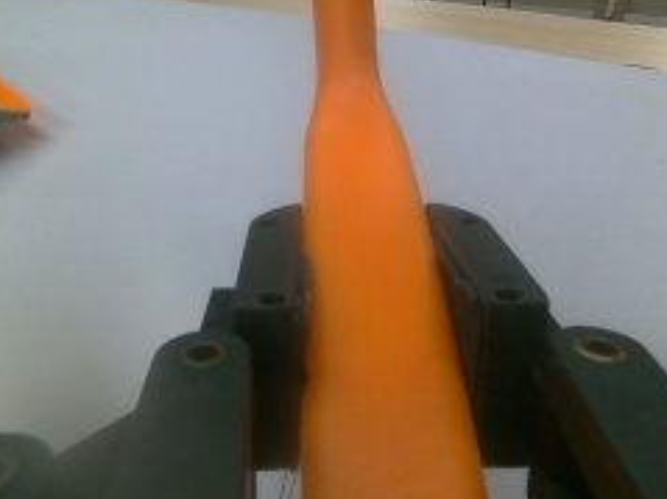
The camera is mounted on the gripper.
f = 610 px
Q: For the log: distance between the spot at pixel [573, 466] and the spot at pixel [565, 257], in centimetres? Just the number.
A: 16.8
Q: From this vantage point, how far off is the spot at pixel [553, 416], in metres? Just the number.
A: 0.073
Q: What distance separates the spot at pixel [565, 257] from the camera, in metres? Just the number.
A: 0.225
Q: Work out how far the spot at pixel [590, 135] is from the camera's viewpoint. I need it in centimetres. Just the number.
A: 28.0
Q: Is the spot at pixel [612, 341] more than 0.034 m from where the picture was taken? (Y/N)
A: Y
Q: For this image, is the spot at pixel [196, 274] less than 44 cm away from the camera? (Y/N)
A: Y
